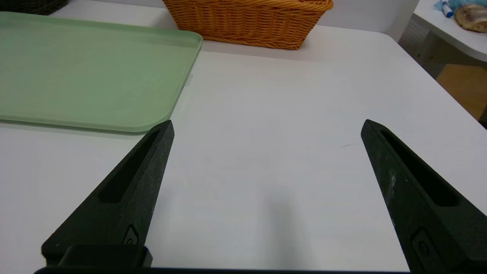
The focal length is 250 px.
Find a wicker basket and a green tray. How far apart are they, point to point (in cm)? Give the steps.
Wicker basket: at (272, 24), depth: about 40.8 cm
Green tray: at (93, 74), depth: about 32.9 cm
Gap in the image plane: about 27.0 cm
Depth gap = 40.8 - 32.9 = 7.9 cm
Straight-line distance = sqrt(gap in the image plane^2 + depth gap^2) = sqrt(27.0^2 + 7.9^2) = 28.1 cm
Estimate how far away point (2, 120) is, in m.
0.255
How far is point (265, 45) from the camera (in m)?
0.448
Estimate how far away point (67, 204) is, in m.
0.194
